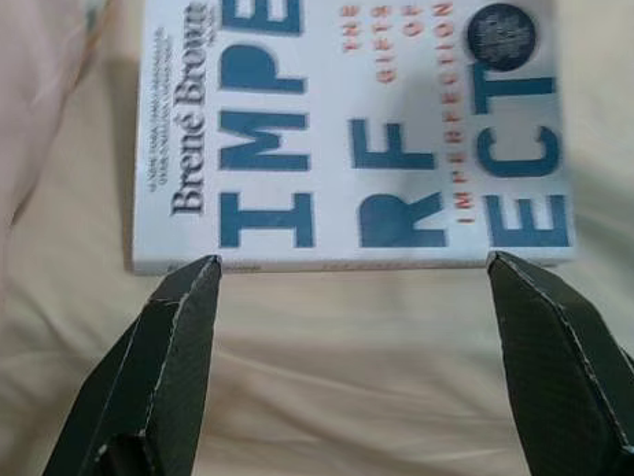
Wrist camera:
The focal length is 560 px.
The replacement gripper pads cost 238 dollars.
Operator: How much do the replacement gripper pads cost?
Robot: The replacement gripper pads cost 238 dollars.
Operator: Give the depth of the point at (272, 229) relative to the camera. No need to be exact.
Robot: Approximately 23 cm.
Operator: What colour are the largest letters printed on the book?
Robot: The largest letters are blue.
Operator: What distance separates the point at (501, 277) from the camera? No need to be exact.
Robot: Approximately 11 cm.
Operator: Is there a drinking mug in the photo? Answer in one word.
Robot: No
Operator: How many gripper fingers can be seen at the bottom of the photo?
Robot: Two fingers
